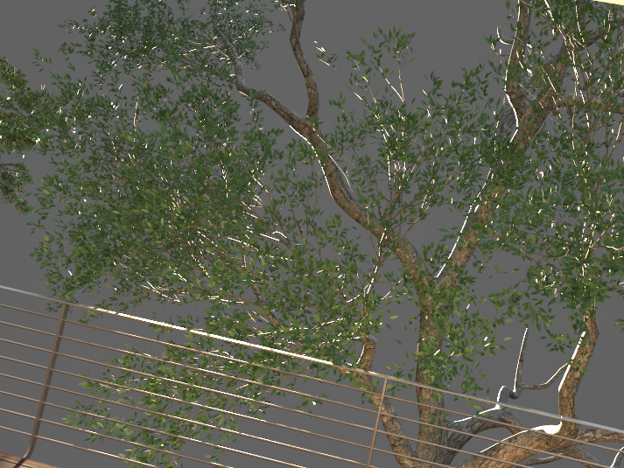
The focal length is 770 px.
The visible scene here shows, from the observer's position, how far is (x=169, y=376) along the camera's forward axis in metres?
7.22

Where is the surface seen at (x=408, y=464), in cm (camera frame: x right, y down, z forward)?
(123, 293, 993)

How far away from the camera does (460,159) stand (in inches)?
272

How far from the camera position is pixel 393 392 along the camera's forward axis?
6.52 m

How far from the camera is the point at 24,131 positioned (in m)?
21.4

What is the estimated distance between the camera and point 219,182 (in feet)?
25.9

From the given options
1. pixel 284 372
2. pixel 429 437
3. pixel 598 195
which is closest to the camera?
pixel 284 372

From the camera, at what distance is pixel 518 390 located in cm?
1410

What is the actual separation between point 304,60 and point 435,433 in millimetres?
5712

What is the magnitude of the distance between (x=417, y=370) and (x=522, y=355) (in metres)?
3.76

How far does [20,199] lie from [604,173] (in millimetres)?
19755

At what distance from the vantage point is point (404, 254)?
1162cm

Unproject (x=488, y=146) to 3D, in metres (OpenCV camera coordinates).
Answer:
(1.63, -0.81, 6.99)

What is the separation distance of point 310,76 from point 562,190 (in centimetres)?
444

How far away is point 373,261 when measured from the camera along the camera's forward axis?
26.8 ft

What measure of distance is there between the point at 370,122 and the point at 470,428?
6.65 metres

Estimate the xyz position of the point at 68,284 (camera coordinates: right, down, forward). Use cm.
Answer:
(-305, 63, 1024)

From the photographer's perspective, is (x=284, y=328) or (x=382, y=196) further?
(x=382, y=196)

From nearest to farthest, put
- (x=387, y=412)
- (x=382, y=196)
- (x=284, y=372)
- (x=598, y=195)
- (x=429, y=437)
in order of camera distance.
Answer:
(x=284, y=372) < (x=598, y=195) < (x=382, y=196) < (x=387, y=412) < (x=429, y=437)

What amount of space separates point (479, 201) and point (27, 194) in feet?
17.8

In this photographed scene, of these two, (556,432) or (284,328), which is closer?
(284,328)

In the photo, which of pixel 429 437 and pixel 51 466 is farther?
pixel 429 437

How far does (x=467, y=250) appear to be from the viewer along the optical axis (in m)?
11.6
